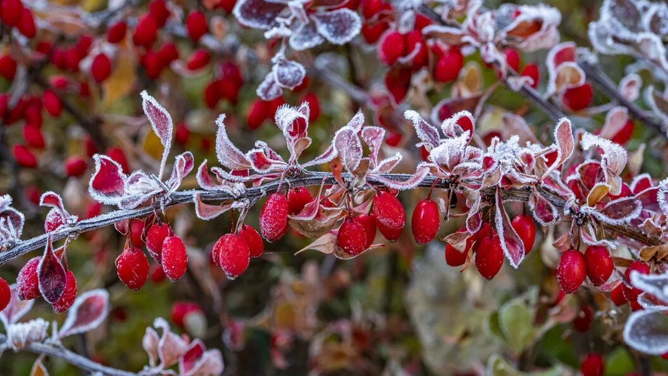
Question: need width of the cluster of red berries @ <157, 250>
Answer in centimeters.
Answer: about 1.4 centimeters

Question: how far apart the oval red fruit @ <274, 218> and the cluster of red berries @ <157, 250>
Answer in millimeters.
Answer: about 26 millimeters

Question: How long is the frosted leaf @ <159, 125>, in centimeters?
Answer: about 1.7 centimeters

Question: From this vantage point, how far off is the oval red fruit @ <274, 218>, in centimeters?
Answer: about 19.8 centimeters

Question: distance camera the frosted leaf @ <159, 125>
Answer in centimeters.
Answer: about 19.9 centimeters

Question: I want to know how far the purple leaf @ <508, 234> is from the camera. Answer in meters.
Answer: about 0.204 meters

